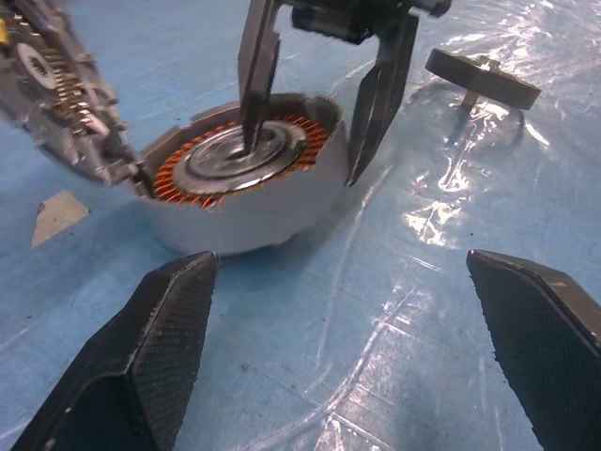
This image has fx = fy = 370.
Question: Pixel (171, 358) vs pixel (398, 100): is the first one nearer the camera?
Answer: yes

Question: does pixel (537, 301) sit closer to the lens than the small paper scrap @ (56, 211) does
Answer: yes

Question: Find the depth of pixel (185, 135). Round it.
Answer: 18 centimeters

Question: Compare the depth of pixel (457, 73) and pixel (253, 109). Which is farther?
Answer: pixel (457, 73)

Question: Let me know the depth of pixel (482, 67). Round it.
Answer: 25 centimeters

